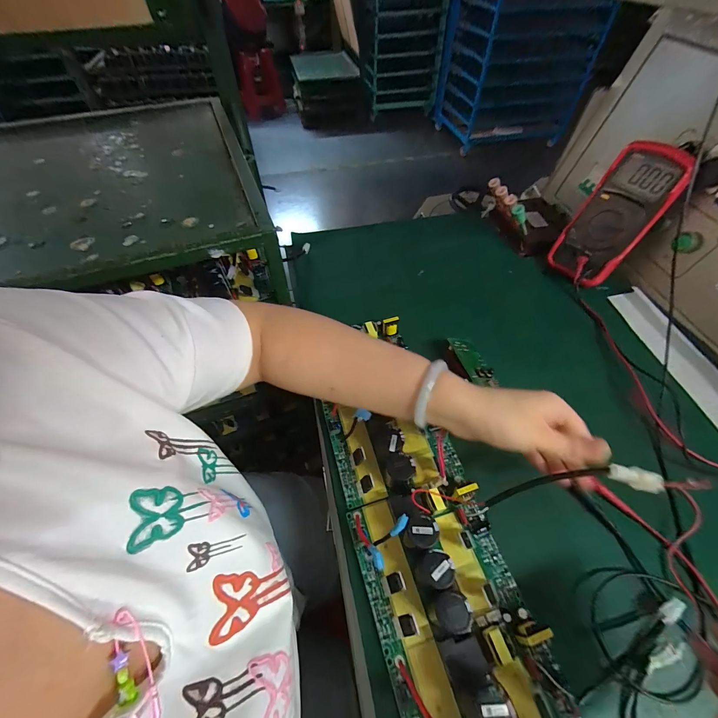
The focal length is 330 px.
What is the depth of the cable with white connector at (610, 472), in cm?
30.1
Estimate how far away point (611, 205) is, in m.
0.481
